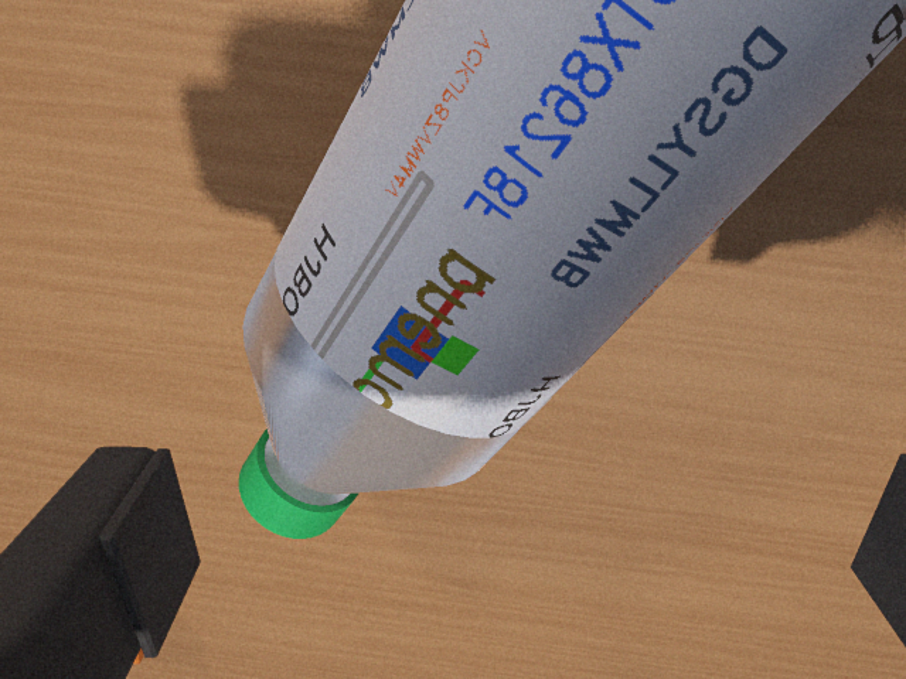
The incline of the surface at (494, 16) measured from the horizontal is 35 degrees.
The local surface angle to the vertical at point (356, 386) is 75 degrees.
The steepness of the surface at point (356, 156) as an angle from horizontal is 55 degrees.
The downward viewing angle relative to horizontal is 56 degrees.
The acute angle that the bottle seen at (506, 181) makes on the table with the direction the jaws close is 58 degrees.
